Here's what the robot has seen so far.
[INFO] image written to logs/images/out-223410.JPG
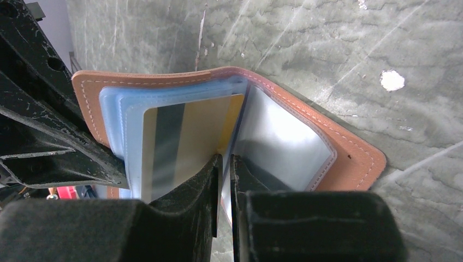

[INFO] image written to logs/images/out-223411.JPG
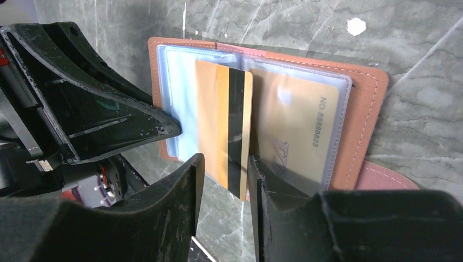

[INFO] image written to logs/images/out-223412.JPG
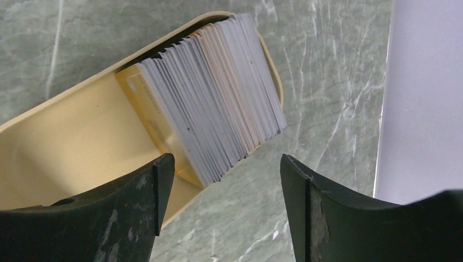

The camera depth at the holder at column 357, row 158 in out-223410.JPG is 9 centimeters.
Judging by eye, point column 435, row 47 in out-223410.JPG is 7 centimeters from the camera.
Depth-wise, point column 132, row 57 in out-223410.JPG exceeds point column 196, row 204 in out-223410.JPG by 19 centimeters.
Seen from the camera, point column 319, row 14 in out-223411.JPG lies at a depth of 11 centimeters.
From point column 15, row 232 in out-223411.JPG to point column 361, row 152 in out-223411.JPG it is 11 centimeters.
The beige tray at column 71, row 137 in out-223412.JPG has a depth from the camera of 16 centimeters.
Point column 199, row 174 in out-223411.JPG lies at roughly 14 centimeters from the camera.
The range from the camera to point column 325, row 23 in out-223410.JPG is 9 centimeters.
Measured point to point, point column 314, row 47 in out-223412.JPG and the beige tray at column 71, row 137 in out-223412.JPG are 24 centimeters apart.
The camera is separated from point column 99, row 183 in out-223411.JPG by 47 centimeters.
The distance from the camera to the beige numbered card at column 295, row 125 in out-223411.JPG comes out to 12 centimeters.
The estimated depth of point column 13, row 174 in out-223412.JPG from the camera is 15 centimeters.
